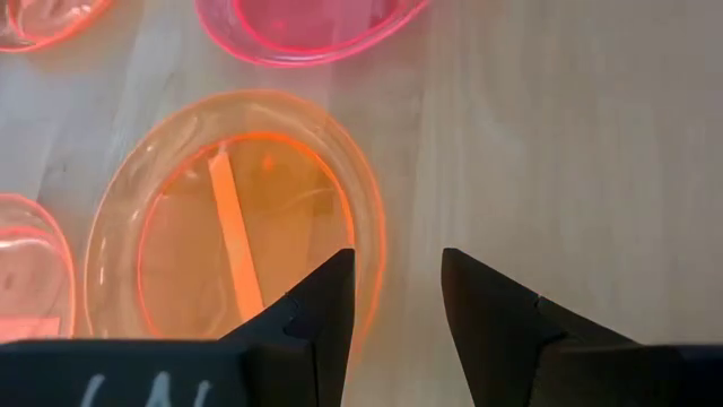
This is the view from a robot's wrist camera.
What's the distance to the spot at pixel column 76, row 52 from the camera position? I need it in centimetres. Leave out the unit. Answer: 25.0
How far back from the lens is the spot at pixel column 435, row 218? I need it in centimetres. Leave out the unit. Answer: 16.2
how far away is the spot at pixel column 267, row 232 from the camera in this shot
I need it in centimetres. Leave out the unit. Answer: 18.1
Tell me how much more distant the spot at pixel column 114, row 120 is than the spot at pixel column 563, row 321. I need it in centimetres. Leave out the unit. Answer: 16.2
